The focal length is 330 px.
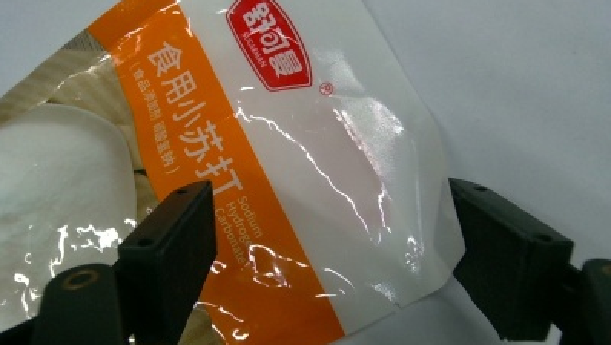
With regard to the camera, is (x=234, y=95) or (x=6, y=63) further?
(x=6, y=63)

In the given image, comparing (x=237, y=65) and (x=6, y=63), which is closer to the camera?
(x=237, y=65)

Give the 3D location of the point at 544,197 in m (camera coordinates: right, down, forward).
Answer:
(0.077, 0.008, 0.109)

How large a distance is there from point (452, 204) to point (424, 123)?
3.9 cm

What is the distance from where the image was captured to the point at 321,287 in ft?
0.359

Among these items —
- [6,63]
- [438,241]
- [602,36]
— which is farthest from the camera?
[6,63]

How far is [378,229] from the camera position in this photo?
112 millimetres

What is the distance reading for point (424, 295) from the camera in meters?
0.108

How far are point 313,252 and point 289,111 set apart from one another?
0.050 meters

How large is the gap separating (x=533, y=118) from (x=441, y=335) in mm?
78

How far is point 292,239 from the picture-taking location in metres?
0.111

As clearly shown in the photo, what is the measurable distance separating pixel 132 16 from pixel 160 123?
0.050 meters

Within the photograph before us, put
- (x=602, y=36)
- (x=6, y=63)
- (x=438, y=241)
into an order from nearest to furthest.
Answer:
(x=438, y=241) → (x=602, y=36) → (x=6, y=63)

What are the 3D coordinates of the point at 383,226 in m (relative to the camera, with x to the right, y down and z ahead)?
(0.026, 0.018, 0.112)

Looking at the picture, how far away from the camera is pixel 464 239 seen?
0.084 metres

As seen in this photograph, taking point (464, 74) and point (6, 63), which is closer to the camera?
point (464, 74)

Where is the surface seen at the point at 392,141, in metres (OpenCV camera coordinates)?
(0.030, -0.011, 0.117)

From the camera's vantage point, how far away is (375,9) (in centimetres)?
13.3

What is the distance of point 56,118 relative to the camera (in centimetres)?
12.9

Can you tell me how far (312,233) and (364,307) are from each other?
2.9 cm

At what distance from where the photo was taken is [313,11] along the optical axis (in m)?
0.126

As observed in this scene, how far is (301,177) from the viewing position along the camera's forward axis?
0.378ft

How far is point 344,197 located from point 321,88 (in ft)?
0.131
